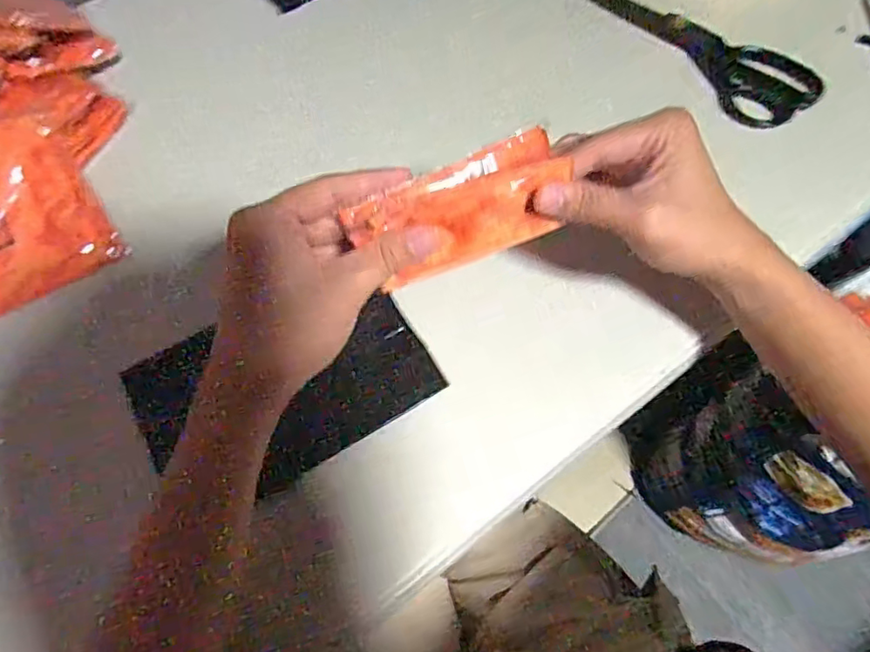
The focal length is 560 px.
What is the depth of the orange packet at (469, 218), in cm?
31.3
